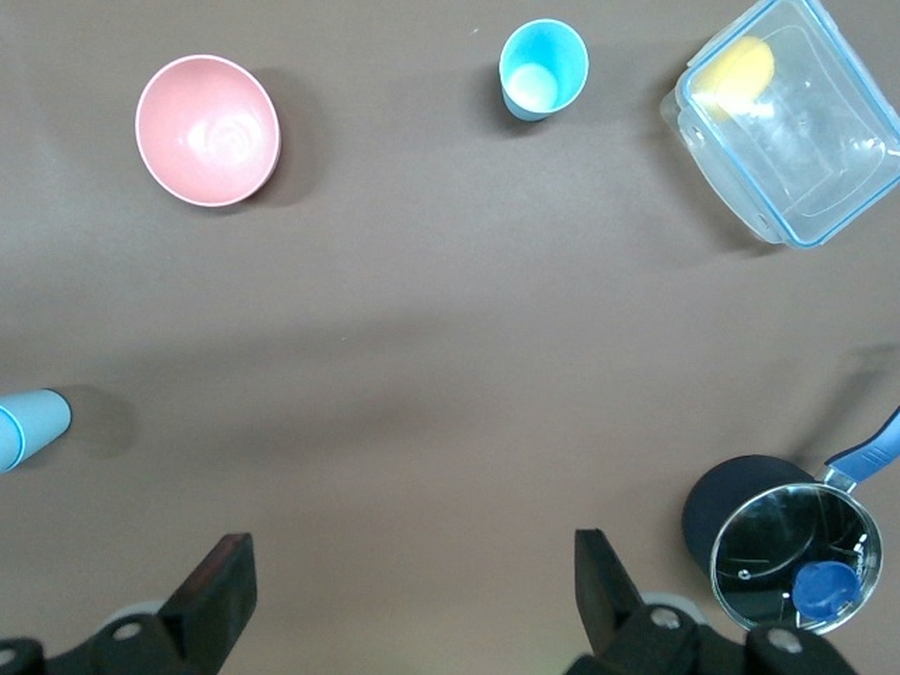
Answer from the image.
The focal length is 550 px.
Please work out how wide the pink bowl at pixel column 206, row 130 is. Round it. -> Around 0.13 m across.
In this picture, how far from the camera is the pink bowl at pixel column 206, row 130? Round it. -> I'd say 0.55 m.
Distance from the pot at pixel column 772, row 542 to the pink bowl at pixel column 206, row 130? Round it. -> That's roughly 0.74 m.
